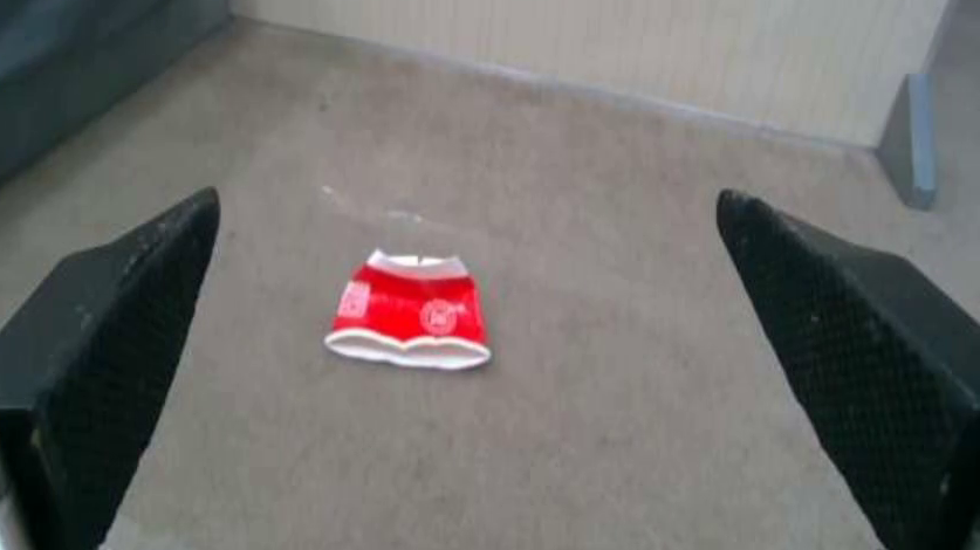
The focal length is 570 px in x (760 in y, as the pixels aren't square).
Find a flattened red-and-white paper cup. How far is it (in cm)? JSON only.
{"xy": [410, 324], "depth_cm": 60.3}
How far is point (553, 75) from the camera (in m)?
1.104
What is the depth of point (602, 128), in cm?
98.4
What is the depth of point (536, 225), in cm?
77.2
